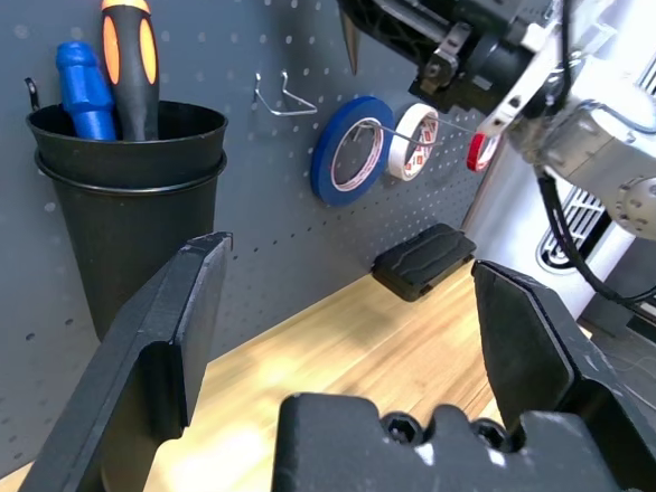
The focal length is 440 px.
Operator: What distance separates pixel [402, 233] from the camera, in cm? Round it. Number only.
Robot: 65
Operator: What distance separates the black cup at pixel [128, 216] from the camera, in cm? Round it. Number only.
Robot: 20
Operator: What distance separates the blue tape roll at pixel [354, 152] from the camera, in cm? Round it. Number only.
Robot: 44
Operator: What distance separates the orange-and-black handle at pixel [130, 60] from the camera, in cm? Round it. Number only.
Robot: 21
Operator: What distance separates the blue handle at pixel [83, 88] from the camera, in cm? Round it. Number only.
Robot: 21
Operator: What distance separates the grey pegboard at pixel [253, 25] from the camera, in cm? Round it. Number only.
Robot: 29
